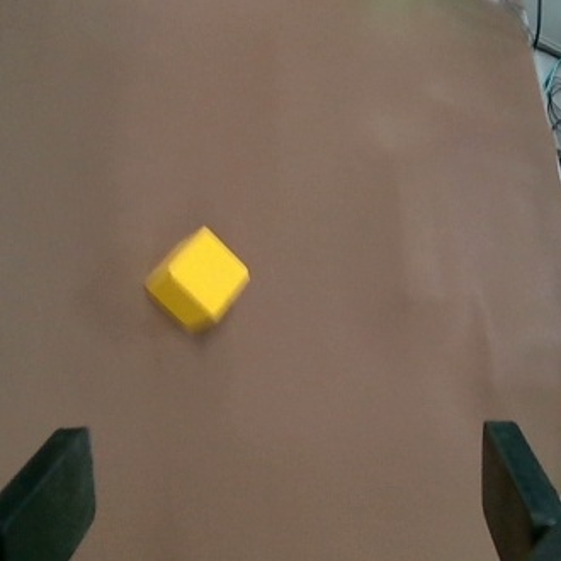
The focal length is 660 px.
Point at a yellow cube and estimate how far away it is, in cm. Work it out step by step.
Position in the image: (199, 281)
Opposite edges: (169, 312), (230, 251)
Size in the image = sqrt((230 - 169)^2 + (312 - 251)^2) = 86 px
Actual size ≈ 6.7 cm
Depth = focal length * actual size / size in the image = 660 * 6.7 / 86 = 51.4 cm
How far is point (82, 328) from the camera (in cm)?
47.7
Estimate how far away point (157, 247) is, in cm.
53.5
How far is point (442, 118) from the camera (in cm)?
84.1
